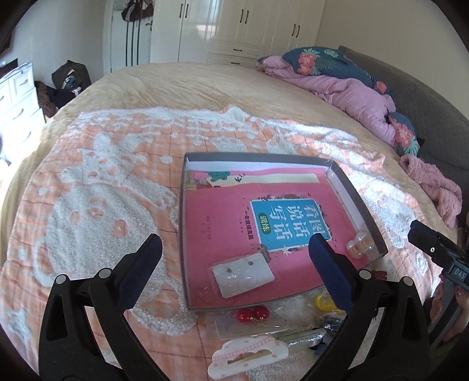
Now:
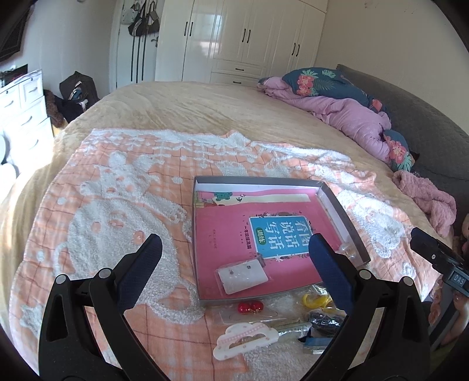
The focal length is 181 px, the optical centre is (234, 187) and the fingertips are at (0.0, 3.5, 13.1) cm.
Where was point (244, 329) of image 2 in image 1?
[245, 344]
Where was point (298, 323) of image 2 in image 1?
[310, 330]
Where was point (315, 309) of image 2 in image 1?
[329, 313]
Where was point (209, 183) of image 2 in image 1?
[202, 160]
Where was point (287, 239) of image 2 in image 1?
[295, 226]
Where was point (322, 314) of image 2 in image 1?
[338, 319]
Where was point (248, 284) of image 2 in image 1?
[250, 285]
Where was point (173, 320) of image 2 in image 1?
[159, 330]
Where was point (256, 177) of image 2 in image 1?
[257, 153]
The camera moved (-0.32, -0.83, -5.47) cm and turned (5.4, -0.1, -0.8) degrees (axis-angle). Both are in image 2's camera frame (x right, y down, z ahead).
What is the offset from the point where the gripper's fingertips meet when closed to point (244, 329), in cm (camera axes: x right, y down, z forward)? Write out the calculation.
Same point in image 1: (245, 344)
Lens distortion: too large to triangulate
Estimated depth: about 15.7 cm
Right of the camera: about 1.1 cm
Down from the camera: about 16.0 cm
From the fingertips = (right, down, depth) - fingertips = (1.1, 16.0, 15.7) - (0.0, 3.5, 13.1) = (1.1, 12.5, 2.6) cm
Is that point where the fingertips would close? no
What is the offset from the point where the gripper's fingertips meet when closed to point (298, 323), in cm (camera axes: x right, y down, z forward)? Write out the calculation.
Same point in image 1: (310, 330)
Lens distortion: too large to triangulate
Estimated depth: about 17.9 cm
Right of the camera: about 8.6 cm
Down from the camera: about 18.2 cm
From the fingertips = (right, down, depth) - fingertips = (8.6, 18.2, 17.9) - (0.0, 3.5, 13.1) = (8.6, 14.7, 4.8) cm
Is that point where the fingertips would close? no
